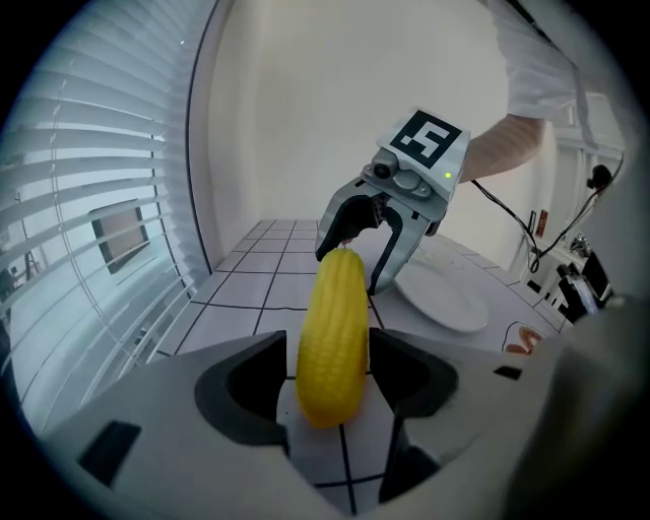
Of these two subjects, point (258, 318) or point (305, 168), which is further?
point (305, 168)

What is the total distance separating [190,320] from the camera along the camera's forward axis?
0.116 metres

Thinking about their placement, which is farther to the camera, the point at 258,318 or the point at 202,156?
the point at 202,156

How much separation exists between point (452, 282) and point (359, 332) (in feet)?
0.700

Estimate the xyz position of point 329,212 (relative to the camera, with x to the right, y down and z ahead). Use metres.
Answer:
(0.004, -0.055, 0.178)

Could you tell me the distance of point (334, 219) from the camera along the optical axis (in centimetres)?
17.2

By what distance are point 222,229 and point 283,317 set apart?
19.7cm

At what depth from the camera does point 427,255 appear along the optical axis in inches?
11.40

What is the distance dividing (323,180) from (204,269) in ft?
1.297

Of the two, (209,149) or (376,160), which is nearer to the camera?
(376,160)

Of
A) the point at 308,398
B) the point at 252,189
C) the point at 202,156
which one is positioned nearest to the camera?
the point at 308,398

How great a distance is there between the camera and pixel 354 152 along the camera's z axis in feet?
1.353

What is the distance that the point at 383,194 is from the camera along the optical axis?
0.162 metres

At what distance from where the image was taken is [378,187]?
0.519ft

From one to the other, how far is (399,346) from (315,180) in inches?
18.61

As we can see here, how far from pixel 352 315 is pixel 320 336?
26 millimetres

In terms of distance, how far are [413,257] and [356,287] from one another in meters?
0.224

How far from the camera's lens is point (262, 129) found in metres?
0.347

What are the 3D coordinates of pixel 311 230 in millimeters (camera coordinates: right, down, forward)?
(-39, -74, 389)

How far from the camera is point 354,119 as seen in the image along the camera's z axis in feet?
1.195

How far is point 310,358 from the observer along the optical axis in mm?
73

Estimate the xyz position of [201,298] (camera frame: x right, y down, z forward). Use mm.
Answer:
(-144, 46, 146)

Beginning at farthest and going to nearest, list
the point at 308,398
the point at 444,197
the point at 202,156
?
1. the point at 202,156
2. the point at 444,197
3. the point at 308,398
